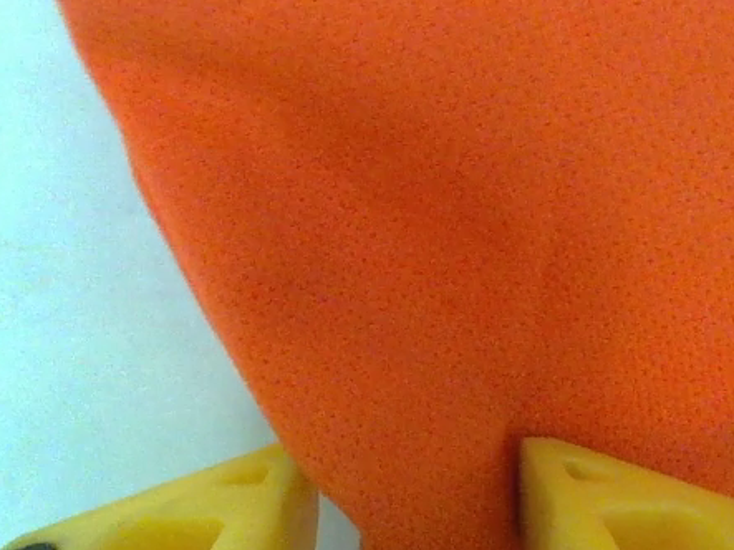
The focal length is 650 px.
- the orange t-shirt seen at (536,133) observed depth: 3 in.
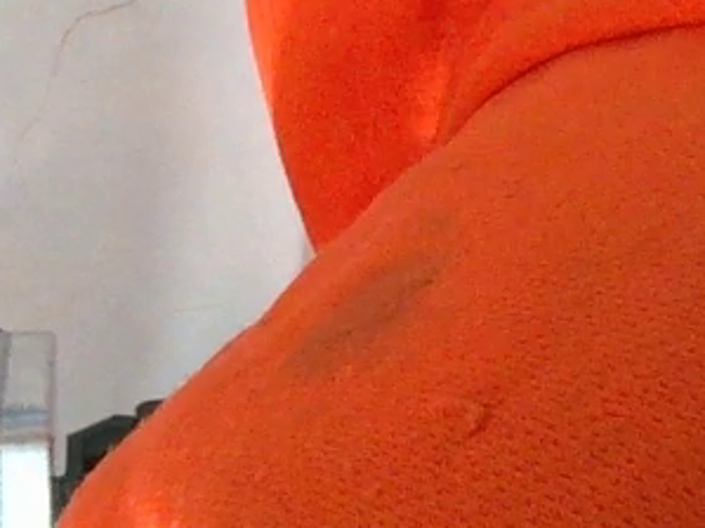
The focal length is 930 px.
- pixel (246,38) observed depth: 12 in.
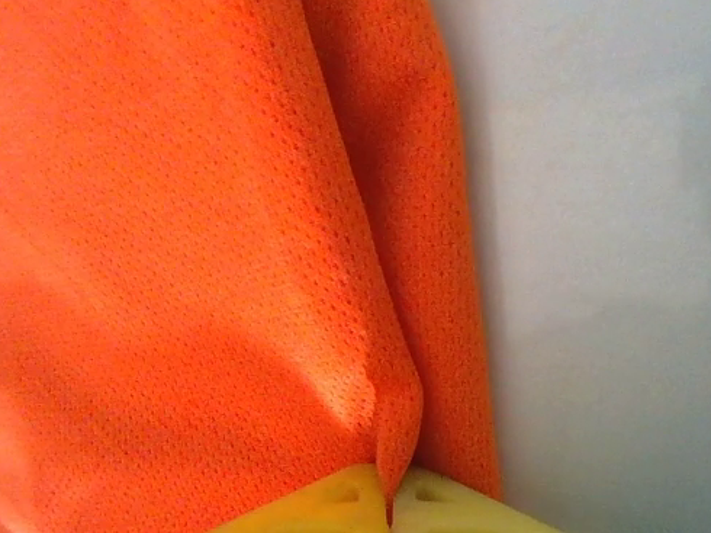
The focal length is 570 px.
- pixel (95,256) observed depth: 5 in.
